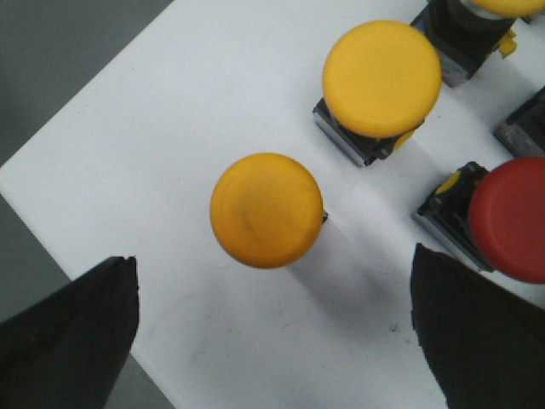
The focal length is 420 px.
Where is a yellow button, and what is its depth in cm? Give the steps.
Position in the image: (381, 80)
Endpoints: (323, 79), (441, 79)
Apparent size = 441 − 323 = 118 px
Physical size ≈ 3.8 cm
Depth = focal length × physical size / apparent size = 420 × 3.8 / 118 = 13.5 cm
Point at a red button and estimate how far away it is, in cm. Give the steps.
Position in the image: (507, 200)
Endpoints: (507, 163), (507, 273)
Apparent size = 273 − 163 = 110 px
Physical size ≈ 3.4 cm
Depth = focal length × physical size / apparent size = 420 × 3.4 / 110 = 13.0 cm
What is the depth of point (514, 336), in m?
0.073
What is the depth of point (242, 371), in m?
0.205
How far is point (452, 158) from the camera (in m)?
0.205
